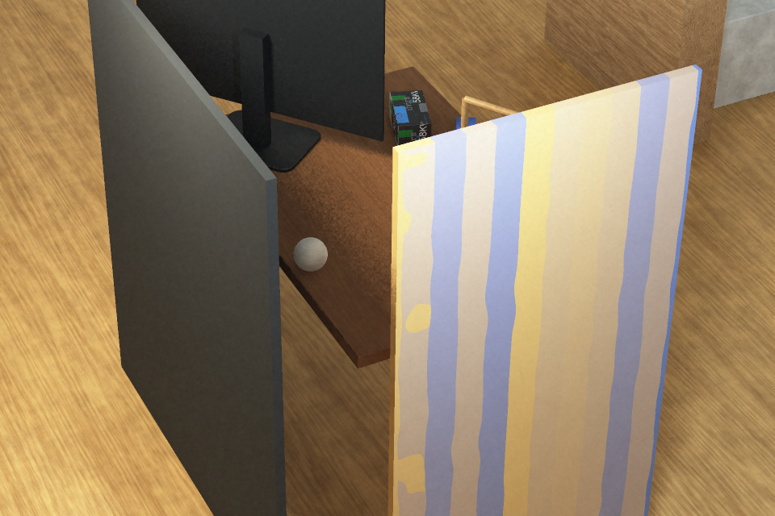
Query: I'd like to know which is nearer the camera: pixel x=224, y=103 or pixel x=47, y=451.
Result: Between pixel x=224, y=103 and pixel x=47, y=451, the one that comes first in depth is pixel x=47, y=451.
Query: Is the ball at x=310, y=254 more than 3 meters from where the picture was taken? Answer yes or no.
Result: Yes
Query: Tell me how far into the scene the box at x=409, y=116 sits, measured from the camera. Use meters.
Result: The distance between the camera and the box at x=409, y=116 comes out to 4.24 meters.
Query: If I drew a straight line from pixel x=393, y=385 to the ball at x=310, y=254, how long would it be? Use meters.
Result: From pixel x=393, y=385 to the ball at x=310, y=254 it is 0.43 meters.
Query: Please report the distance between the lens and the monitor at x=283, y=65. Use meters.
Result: The distance between the camera and the monitor at x=283, y=65 comes out to 4.12 meters.
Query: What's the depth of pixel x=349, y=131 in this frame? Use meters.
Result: The camera depth at pixel x=349, y=131 is 4.14 meters.
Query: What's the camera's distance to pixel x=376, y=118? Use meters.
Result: The estimated depth of pixel x=376, y=118 from the camera is 4.09 meters.
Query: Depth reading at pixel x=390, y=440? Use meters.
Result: Along the camera's viewing axis, pixel x=390, y=440 is 3.63 meters out.
